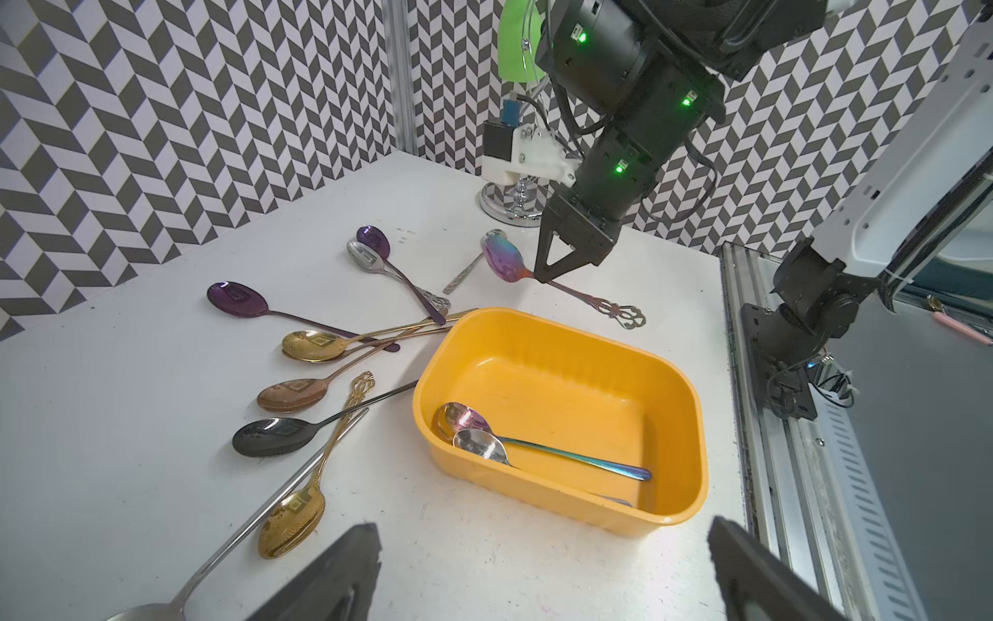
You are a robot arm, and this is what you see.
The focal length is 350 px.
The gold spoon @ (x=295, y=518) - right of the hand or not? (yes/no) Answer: No.
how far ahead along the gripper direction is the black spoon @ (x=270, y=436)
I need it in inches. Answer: 6.1 inches.
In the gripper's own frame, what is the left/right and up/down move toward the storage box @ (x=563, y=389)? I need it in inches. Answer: Right by 1.8 inches / down by 5.5 inches.
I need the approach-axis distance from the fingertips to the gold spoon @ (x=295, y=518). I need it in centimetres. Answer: 10.5 centimetres.
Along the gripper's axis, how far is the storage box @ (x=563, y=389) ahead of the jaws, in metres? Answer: 0.253 metres.
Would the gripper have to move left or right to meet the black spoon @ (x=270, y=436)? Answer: Left.
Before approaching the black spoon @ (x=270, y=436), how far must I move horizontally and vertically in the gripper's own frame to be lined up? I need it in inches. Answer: Left by 8.2 inches / down by 4.5 inches.
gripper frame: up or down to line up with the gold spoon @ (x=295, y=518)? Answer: Down.
